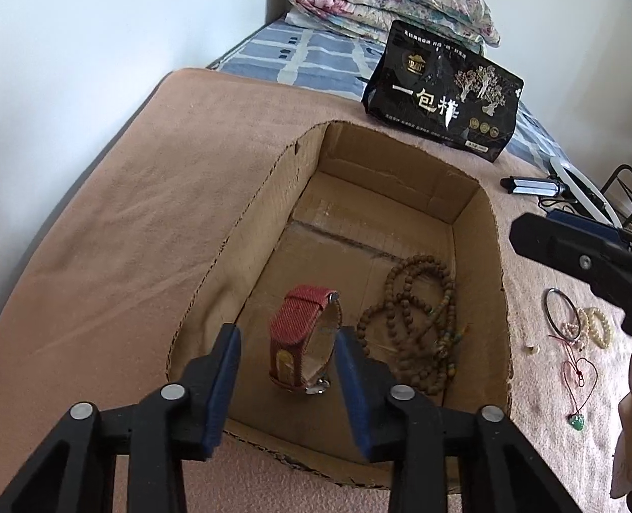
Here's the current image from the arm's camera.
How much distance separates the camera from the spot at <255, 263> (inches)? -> 8.2 inches
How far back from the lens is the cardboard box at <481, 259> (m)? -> 0.227 meters
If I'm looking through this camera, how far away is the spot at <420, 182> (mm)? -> 287 millimeters
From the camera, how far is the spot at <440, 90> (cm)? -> 36.8 centimeters
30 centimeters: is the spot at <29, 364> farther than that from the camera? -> no
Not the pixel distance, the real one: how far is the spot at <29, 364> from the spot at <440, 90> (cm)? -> 53.7 centimeters
